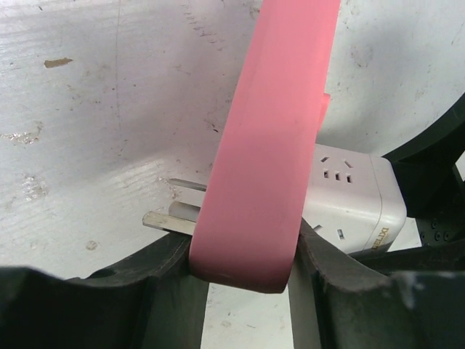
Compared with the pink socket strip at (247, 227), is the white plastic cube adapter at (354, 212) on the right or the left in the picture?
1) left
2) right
2) right
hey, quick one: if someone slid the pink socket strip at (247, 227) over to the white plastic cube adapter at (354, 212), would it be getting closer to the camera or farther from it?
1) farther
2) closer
1) farther
